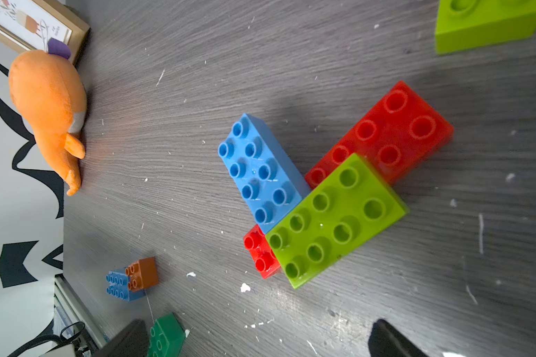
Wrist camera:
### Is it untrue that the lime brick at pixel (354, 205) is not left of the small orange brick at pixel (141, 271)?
no

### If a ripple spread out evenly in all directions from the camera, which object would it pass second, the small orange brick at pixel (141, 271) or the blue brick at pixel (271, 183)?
the small orange brick

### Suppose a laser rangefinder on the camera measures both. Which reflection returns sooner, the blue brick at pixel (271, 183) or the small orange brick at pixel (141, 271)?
the blue brick

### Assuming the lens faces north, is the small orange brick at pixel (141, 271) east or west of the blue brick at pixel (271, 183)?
west

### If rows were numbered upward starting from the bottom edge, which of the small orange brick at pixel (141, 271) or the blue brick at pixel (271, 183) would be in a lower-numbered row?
the small orange brick

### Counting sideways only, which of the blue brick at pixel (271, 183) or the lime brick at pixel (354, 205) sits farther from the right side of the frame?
the blue brick

